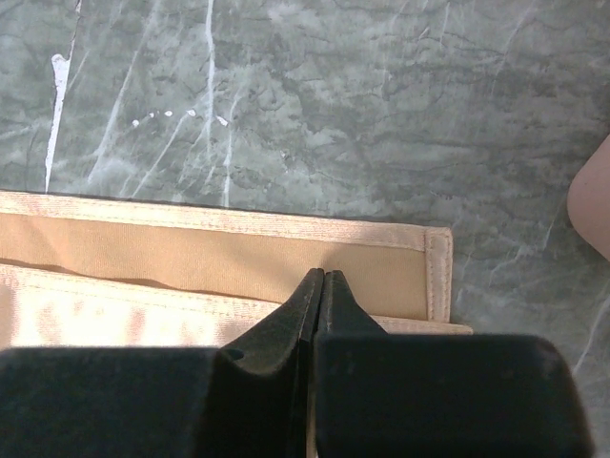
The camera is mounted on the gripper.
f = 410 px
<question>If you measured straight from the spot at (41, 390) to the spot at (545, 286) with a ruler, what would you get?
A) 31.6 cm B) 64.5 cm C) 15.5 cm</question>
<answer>C)</answer>
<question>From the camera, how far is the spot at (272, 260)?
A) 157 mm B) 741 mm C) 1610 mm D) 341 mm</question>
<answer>A)</answer>
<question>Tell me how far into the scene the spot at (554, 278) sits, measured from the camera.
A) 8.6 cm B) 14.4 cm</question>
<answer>B)</answer>
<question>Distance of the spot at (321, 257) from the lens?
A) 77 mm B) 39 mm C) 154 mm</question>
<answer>C)</answer>
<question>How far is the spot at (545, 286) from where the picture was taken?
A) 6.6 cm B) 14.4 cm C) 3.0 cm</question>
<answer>B)</answer>
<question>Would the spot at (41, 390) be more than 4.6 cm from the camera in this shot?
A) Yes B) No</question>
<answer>B)</answer>
